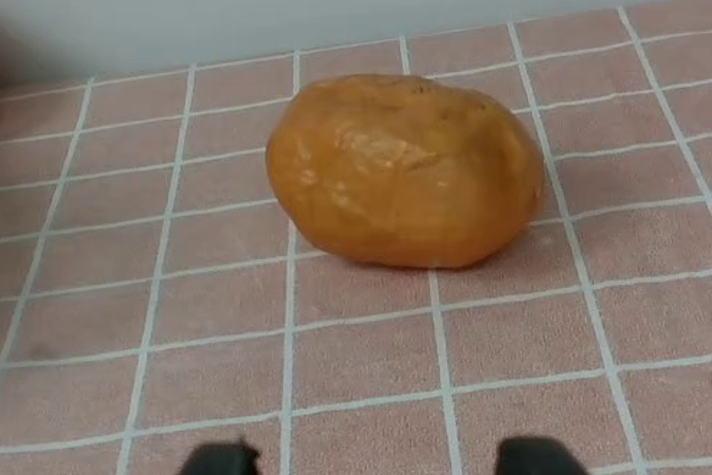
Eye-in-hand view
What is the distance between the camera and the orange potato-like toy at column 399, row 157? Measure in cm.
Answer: 40.9 centimetres
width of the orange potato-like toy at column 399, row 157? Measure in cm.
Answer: 6.3 centimetres
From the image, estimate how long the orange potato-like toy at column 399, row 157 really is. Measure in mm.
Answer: 92 millimetres
